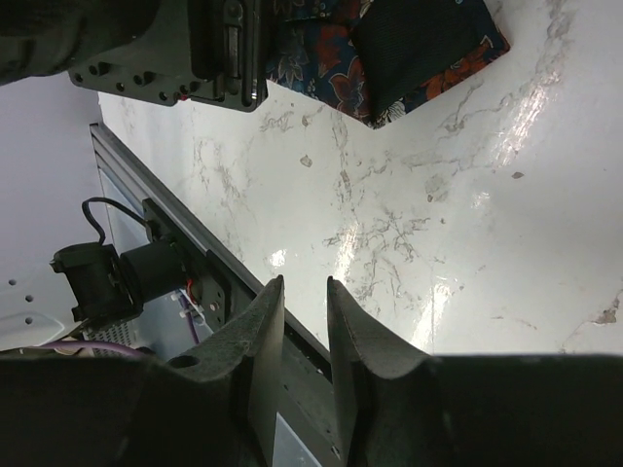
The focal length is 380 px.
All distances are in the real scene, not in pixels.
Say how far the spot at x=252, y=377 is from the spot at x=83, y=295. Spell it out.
Fourteen inches.
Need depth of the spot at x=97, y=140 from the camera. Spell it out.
Twenty-three inches.
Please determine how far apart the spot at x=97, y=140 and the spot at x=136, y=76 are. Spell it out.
Twenty inches.
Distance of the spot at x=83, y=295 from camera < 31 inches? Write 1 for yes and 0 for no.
1
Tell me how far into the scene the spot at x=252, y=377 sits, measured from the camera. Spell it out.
Three inches.
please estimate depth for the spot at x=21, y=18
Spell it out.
Three inches.
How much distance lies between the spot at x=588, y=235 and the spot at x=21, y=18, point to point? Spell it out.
Seven inches.
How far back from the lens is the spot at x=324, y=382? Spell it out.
Twelve inches.
